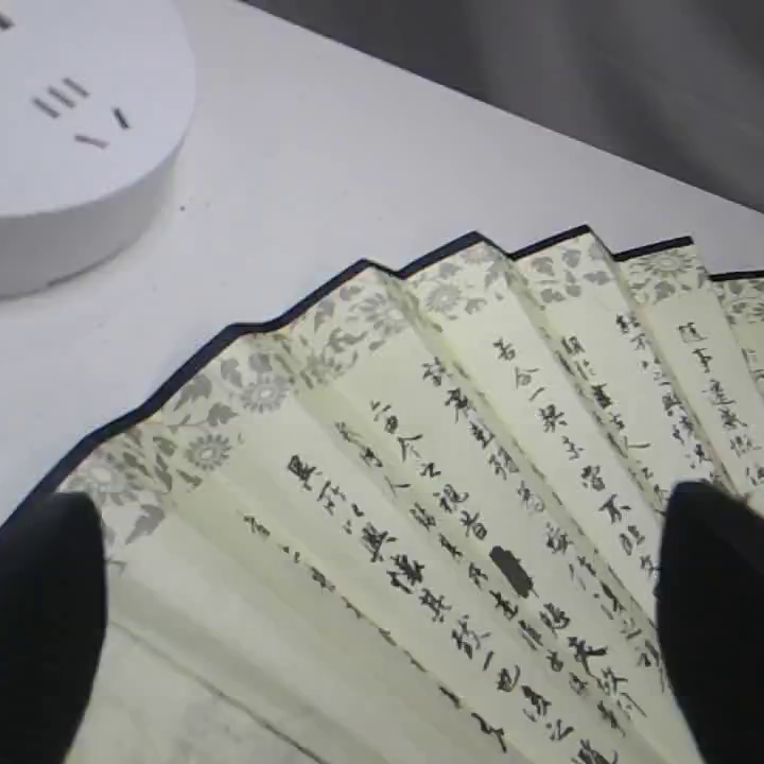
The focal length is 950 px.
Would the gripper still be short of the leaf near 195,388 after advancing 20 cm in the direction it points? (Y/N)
N
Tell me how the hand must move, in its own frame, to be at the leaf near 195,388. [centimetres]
left 4.6, down 3.1 and forward 12.5
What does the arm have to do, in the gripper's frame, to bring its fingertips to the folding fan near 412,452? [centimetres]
right 1.1, down 5.6 and forward 13.7
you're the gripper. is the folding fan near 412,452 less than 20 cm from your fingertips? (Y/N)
Y
